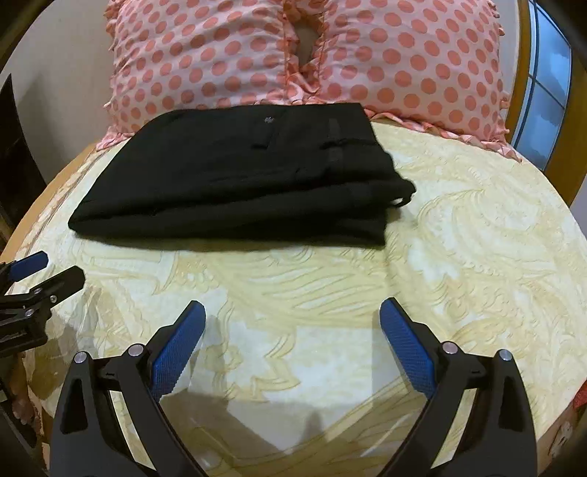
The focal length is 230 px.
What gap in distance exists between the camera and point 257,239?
15.4cm

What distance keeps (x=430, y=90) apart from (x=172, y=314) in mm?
429

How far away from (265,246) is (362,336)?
84 mm

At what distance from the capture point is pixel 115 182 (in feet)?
0.621

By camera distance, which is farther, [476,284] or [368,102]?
[368,102]

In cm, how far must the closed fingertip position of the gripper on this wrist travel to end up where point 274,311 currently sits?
1.4

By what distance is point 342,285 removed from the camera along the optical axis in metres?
0.131

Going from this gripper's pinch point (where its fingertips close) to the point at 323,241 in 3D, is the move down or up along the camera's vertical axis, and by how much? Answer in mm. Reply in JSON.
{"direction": "up", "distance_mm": 36}

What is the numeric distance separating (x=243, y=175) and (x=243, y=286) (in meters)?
0.075

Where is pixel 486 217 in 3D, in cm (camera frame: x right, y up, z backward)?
(19.0, 2.2, -16.3)

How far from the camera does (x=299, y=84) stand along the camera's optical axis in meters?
0.330

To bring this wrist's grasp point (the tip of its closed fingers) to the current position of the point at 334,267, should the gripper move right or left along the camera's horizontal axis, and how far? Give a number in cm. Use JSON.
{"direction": "right", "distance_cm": 2.4}

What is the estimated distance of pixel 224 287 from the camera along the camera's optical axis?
0.131 meters

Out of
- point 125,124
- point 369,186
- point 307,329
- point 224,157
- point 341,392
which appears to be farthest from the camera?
point 125,124

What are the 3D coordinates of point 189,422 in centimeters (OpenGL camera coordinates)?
(-5.3, -9.2, -7.8)

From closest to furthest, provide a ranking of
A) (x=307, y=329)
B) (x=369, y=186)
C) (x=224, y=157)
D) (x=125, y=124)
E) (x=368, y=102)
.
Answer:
(x=307, y=329), (x=369, y=186), (x=224, y=157), (x=368, y=102), (x=125, y=124)

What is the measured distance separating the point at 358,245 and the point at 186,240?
0.124m

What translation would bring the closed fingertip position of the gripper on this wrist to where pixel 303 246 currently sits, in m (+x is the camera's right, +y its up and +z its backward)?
(0.006, 0.032, -0.021)

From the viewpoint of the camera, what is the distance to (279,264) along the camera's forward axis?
0.466 feet

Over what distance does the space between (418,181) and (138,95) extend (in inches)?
19.61

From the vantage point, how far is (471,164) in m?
0.234

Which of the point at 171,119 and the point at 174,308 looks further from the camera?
the point at 171,119

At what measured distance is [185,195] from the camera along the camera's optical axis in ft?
0.455

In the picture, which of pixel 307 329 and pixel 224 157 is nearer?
pixel 307 329

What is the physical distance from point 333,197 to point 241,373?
0.113 metres

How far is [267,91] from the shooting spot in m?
0.321

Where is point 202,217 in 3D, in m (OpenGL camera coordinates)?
(-0.058, 0.015, -0.137)
